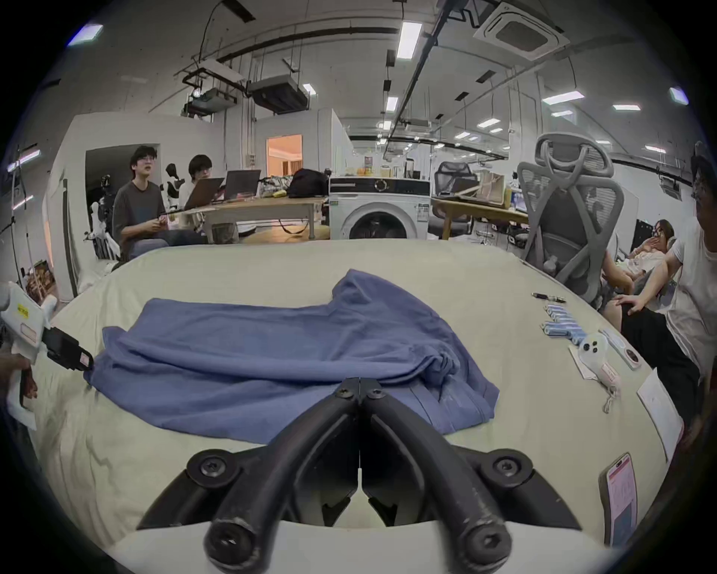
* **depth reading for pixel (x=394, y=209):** 1149 millimetres
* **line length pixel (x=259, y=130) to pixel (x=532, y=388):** 7141 millimetres
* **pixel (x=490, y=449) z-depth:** 151 millimetres
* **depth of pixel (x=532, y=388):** 207 millimetres
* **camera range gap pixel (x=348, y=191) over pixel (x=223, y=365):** 876 millimetres
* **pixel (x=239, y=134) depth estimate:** 4162 millimetres
